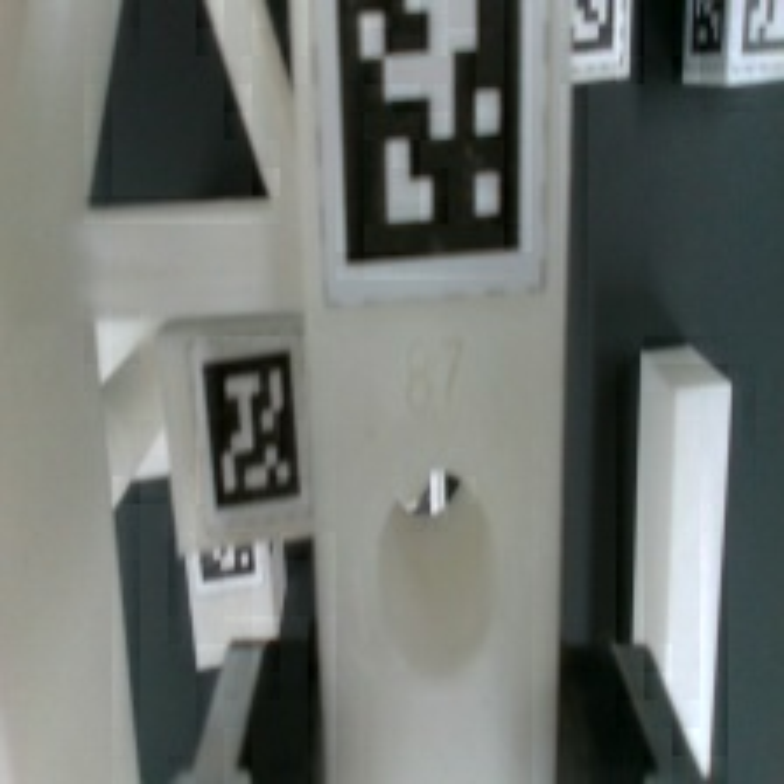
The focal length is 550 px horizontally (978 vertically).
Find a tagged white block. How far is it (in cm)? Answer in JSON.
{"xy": [684, 400], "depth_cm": 20.3}
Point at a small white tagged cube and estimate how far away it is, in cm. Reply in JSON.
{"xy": [729, 43], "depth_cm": 18.4}
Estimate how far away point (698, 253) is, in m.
0.225
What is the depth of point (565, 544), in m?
0.244
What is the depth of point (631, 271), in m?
0.226
